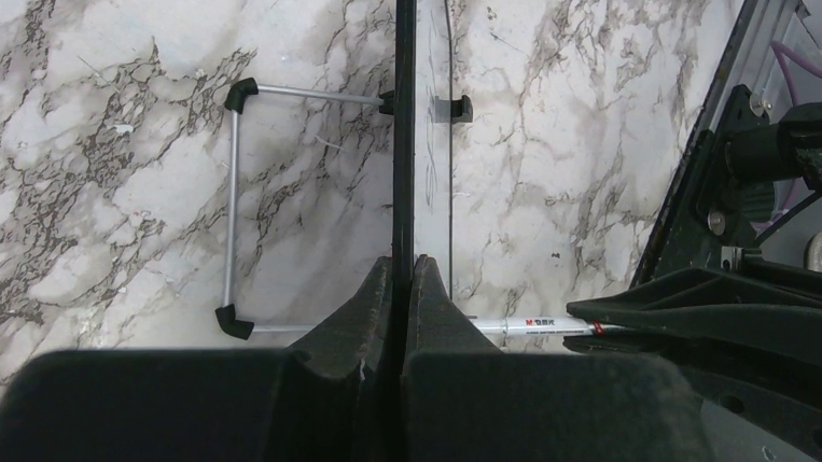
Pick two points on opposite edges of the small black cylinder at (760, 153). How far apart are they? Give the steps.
Actual span ≈ 5.7 cm
Opposite edges: (755, 129), (766, 181)
Apparent span = √((766 − 755)² + (181 − 129)²) = 53 px
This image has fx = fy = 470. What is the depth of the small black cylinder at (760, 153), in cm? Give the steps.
Distance from the camera = focal length × actual span ÷ apparent span = 470 × 5.7 ÷ 53 = 50.5 cm
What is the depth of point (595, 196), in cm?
43.3
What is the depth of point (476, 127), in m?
0.379
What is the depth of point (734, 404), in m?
0.201
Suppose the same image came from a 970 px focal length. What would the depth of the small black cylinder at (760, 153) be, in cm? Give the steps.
Distance from the camera = focal length × actual span ÷ apparent span = 970 × 5.7 ÷ 53 = 104.3 cm
